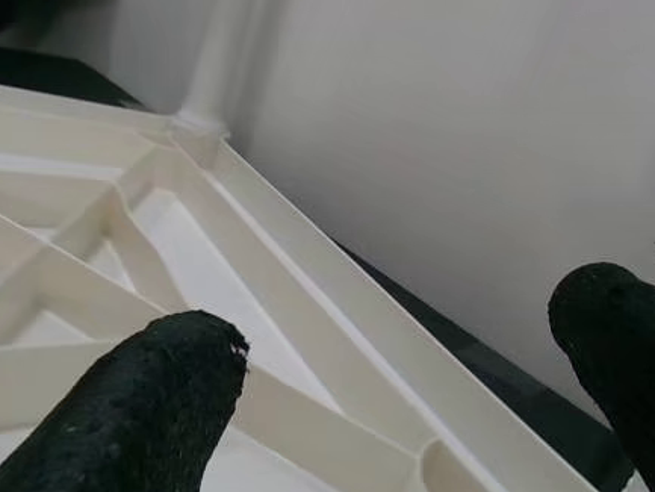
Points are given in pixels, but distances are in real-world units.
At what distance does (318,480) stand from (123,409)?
0.200 m

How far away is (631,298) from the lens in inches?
3.23

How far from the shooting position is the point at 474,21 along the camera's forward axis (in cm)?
43.7

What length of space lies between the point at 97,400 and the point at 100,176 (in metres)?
0.394

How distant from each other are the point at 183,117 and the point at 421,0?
233mm

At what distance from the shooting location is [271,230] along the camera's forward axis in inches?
16.54

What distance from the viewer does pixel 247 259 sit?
0.395 metres

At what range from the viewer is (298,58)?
51.9 cm

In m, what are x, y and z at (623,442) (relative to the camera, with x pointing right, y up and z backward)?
(0.042, -0.028, -0.084)

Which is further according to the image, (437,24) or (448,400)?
(437,24)

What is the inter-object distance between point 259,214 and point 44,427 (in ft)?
1.222

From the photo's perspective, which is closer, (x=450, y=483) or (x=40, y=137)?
(x=450, y=483)

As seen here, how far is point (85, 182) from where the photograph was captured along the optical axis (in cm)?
39.4

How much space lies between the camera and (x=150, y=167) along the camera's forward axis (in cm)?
46.4

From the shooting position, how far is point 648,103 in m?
0.367

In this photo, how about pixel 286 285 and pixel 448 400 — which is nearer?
pixel 448 400

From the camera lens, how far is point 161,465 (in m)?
0.072

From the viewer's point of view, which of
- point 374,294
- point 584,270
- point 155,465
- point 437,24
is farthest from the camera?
point 437,24

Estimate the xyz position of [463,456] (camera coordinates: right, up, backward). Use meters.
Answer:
(0.061, -0.094, -0.268)

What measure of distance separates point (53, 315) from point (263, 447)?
0.376 ft

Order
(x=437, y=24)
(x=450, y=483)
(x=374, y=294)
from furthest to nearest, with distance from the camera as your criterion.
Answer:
(x=437, y=24) → (x=374, y=294) → (x=450, y=483)

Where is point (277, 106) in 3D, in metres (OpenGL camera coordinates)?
(-0.041, 0.118, -0.534)

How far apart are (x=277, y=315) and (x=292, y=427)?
0.347 ft
